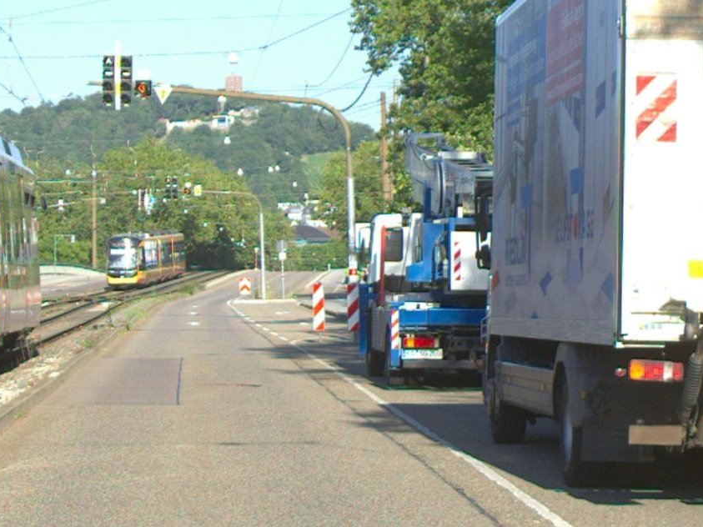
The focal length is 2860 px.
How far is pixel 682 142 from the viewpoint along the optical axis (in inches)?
704

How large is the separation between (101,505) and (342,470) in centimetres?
366

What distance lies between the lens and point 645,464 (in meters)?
20.0

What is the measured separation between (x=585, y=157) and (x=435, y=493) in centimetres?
274

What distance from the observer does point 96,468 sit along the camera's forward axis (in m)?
21.6

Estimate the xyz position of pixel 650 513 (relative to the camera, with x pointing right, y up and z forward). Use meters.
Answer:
(1.88, -1.56, 18.11)

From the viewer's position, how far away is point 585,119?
20.5 m

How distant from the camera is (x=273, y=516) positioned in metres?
17.6

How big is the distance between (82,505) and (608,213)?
4054 millimetres

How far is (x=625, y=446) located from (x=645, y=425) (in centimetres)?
20

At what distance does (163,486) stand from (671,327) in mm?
3945

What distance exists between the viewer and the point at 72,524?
1690 cm

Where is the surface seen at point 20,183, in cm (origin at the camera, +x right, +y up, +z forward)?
(-468, 114, 4030)

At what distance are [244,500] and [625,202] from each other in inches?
122

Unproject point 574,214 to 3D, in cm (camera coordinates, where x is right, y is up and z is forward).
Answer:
(162, 35, 2085)

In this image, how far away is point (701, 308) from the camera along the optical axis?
1754cm

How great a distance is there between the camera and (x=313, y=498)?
62.2ft

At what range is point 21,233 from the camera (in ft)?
132
